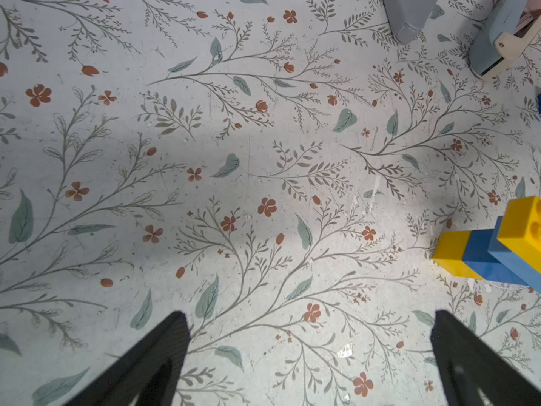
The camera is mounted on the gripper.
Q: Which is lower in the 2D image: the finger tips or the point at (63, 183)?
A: the finger tips
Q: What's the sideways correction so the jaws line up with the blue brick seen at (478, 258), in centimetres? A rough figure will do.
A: 15 cm right
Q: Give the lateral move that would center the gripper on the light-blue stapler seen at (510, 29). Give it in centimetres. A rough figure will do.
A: 27 cm right
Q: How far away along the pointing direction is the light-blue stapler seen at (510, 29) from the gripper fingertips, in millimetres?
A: 321 mm
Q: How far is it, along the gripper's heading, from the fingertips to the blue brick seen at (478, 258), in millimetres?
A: 107 mm
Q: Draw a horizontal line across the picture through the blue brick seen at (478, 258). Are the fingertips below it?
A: yes
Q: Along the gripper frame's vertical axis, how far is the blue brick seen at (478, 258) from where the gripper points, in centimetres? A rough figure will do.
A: 7 cm down
